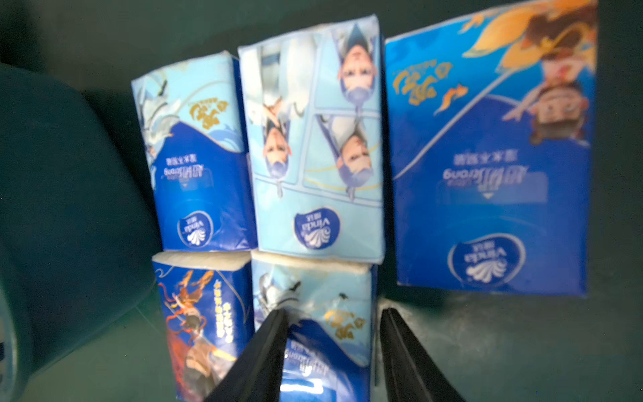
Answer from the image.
Determine whether point (253, 31) or point (470, 165) is closer to the camera.

point (470, 165)

Q: distance between point (253, 31) and point (579, 99)?

12.4 cm

depth of point (484, 105)

6.2 cm

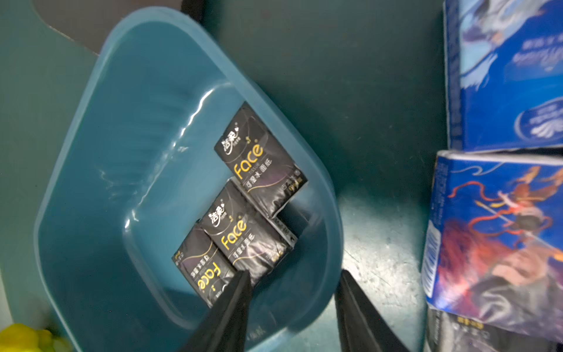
Determine whether point (69, 308) or point (475, 107) is closer to the camera.

point (475, 107)

Q: distance between point (496, 84) and point (415, 171)?

5.2 cm

depth of point (273, 182)

12.9 cm

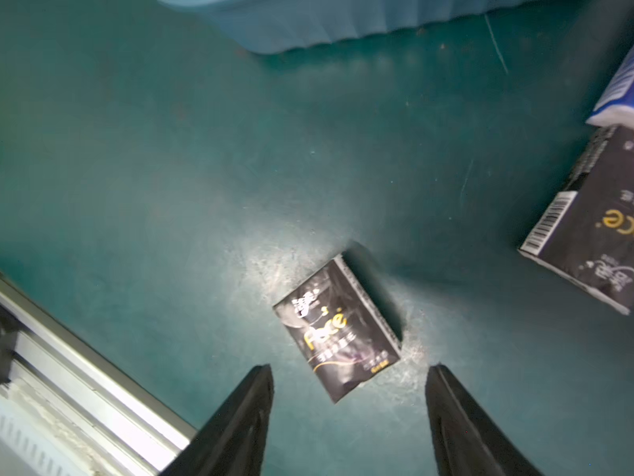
Determine whether point (176, 246) or point (366, 313) is closer to the camera.

point (366, 313)

Q: distance between point (170, 421) and point (339, 448)?

14.0 cm

depth of point (602, 80)

12.1 cm

